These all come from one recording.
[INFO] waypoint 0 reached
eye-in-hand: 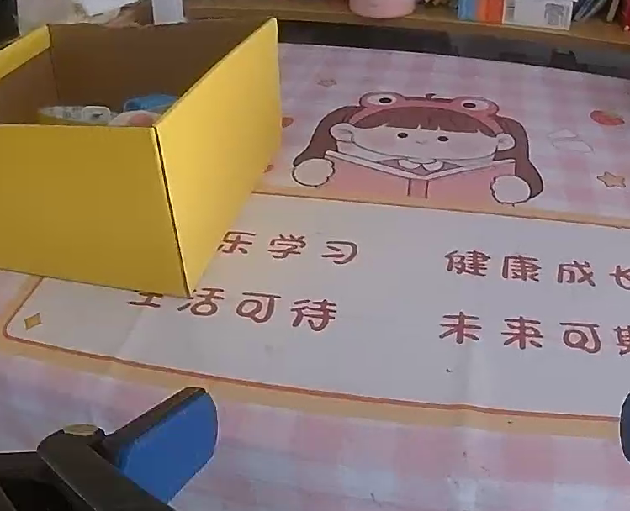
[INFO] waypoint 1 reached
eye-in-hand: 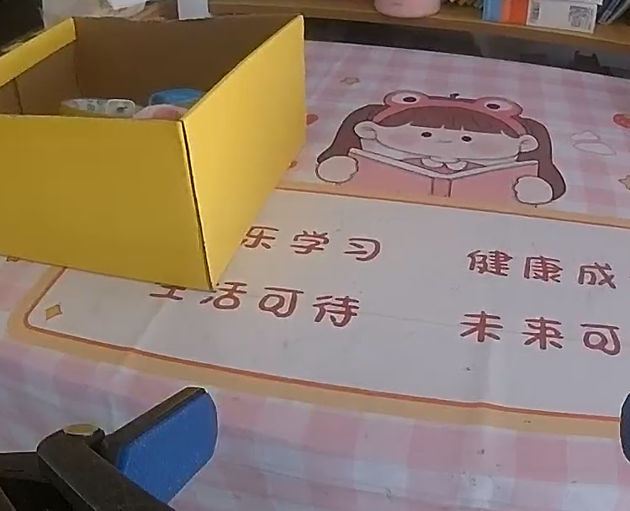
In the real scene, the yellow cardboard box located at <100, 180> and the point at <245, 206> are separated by 11 cm, point to point.
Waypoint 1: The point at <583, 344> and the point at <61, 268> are 35 cm apart.
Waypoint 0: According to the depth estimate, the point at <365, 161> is 53 cm from the camera.
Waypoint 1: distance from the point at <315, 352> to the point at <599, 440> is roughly 16 cm
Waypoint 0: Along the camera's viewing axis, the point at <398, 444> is 30 cm out.
